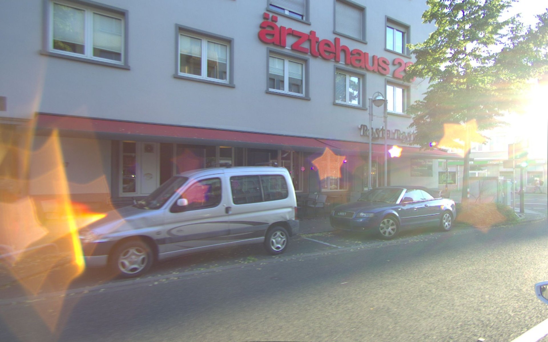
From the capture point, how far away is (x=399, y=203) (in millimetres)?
7615

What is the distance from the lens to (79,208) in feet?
25.7

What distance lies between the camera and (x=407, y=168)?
15.1 metres

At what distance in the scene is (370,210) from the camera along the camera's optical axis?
7269mm

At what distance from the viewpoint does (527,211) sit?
12.6 metres

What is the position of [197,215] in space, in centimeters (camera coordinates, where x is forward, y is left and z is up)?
(484, 135, -70)

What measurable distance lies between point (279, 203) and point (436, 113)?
29.5 ft

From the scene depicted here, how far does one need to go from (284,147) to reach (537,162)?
37.9 meters

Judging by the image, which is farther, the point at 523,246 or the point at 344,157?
the point at 344,157

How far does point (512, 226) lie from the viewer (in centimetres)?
900

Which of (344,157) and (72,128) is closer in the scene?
(72,128)

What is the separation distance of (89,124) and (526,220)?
568 inches

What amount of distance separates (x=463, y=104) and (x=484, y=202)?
4.14m

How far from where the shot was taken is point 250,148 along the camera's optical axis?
10348mm

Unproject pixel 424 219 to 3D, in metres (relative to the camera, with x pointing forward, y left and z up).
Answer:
(8.12, -4.30, -1.29)

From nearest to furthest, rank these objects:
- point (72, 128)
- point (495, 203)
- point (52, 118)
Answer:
point (72, 128) → point (52, 118) → point (495, 203)

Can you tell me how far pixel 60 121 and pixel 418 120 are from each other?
1295 centimetres

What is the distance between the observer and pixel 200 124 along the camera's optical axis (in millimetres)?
9421

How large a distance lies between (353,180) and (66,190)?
1075 cm

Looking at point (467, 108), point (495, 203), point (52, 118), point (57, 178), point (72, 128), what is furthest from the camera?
point (467, 108)

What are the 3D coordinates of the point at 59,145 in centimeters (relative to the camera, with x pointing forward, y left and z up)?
(760, 586, 73)

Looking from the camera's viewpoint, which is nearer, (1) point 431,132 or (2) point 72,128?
(2) point 72,128

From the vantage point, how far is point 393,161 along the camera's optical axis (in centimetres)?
1453
